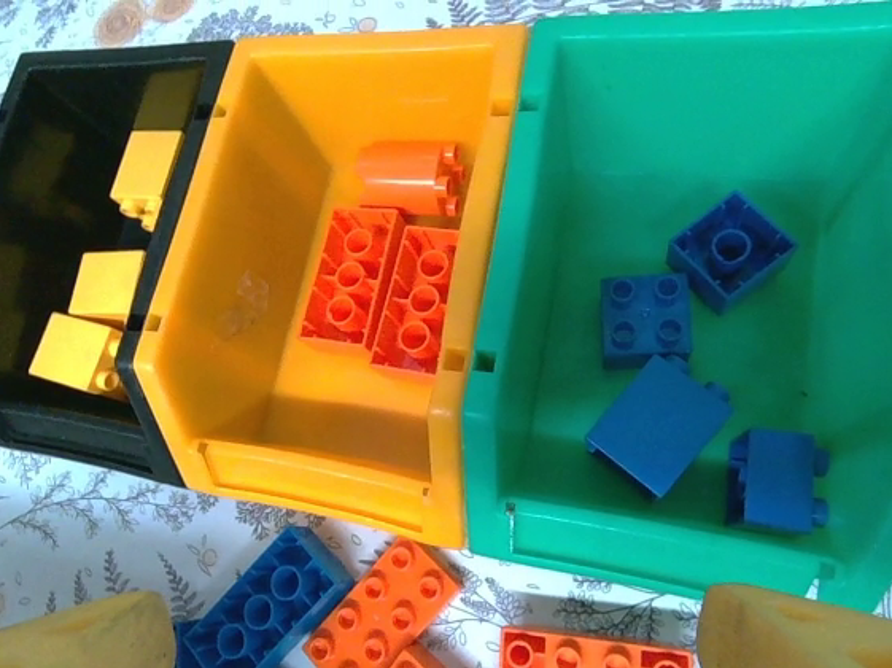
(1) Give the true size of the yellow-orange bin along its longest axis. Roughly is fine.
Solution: About 18 cm, I think.
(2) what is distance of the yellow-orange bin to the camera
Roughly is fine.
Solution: Maybe 28 cm.
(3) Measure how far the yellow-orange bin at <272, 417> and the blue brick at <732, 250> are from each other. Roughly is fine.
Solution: It comes to 20 cm.
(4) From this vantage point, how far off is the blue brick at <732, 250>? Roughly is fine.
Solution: That's 23 cm.
